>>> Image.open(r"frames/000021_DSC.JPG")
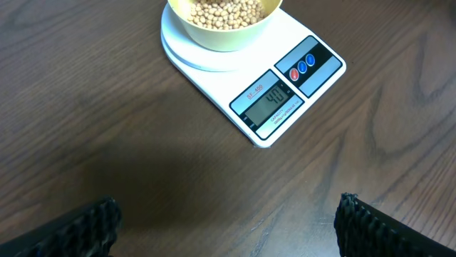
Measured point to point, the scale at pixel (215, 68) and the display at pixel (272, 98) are 7.1 cm apart.
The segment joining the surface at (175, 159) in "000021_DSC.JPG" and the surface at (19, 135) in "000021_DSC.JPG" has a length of 18.2 cm.
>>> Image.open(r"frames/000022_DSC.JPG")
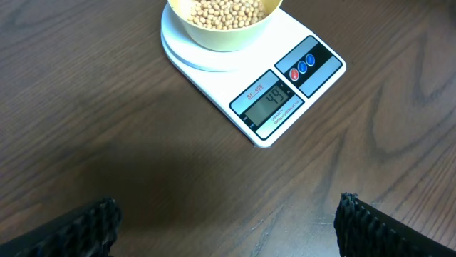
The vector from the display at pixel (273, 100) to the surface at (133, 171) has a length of 16.8 cm.
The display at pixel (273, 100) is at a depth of 25.4 cm.
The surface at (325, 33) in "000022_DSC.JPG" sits 31.0 cm from the camera.
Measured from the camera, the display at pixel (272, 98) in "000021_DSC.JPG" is 25.4 cm away.
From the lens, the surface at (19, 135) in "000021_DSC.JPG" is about 25.9 cm away.
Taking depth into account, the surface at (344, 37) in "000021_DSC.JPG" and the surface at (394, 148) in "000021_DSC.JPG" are 15.7 cm apart.
